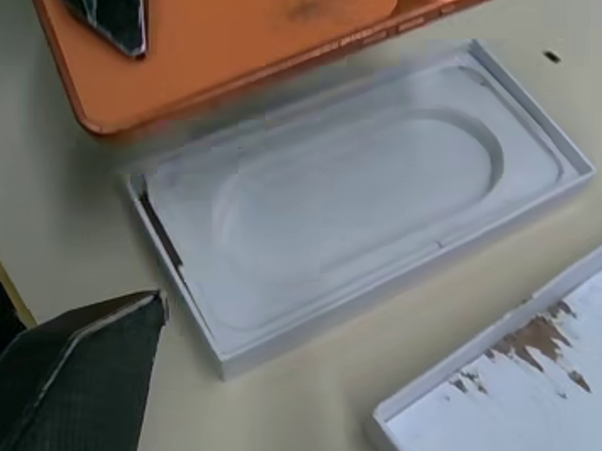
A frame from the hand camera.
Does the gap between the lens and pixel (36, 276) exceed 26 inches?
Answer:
No
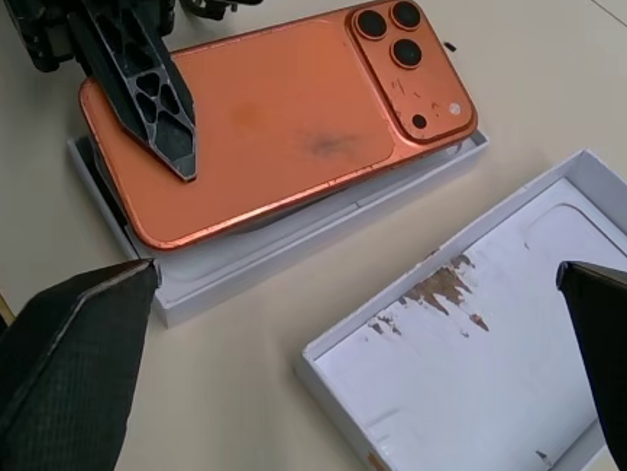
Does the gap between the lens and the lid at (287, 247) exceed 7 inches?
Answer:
Yes
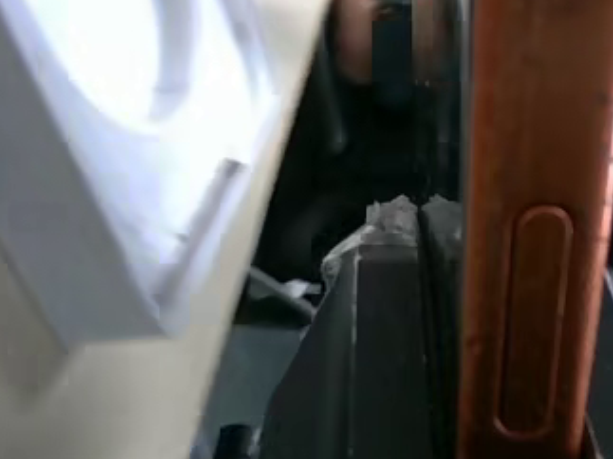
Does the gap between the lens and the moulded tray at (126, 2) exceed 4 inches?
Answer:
Yes
